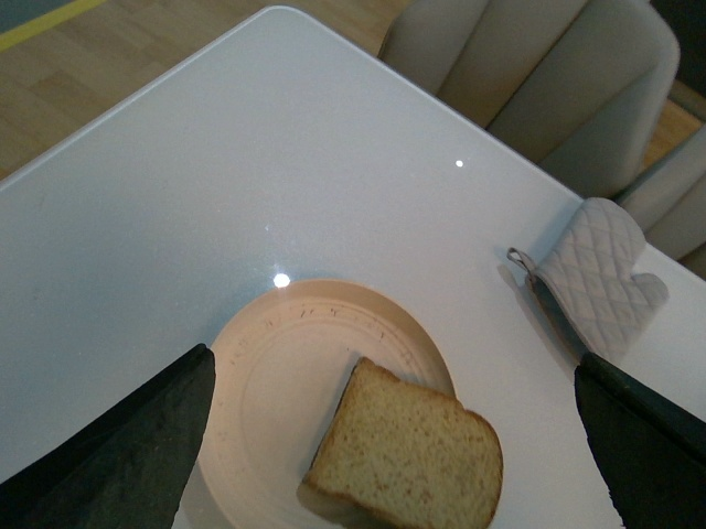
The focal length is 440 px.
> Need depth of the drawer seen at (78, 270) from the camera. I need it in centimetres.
no drawer in view
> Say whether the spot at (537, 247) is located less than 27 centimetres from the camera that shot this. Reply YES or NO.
NO
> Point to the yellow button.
no yellow button in this image
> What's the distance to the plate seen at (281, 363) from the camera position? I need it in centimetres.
37.2
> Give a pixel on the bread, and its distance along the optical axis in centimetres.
(407, 453), 33.5 centimetres
